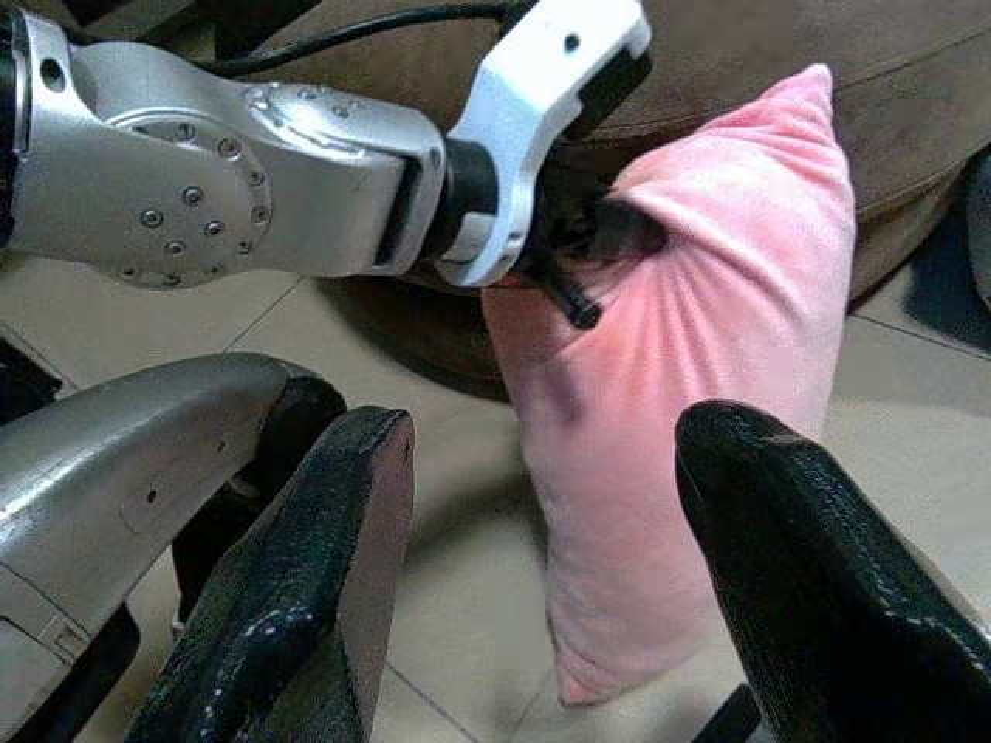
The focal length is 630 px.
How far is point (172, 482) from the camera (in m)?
0.315
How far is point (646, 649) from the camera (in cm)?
44.7
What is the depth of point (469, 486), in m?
0.654
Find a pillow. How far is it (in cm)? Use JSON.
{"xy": [699, 356], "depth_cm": 33.7}
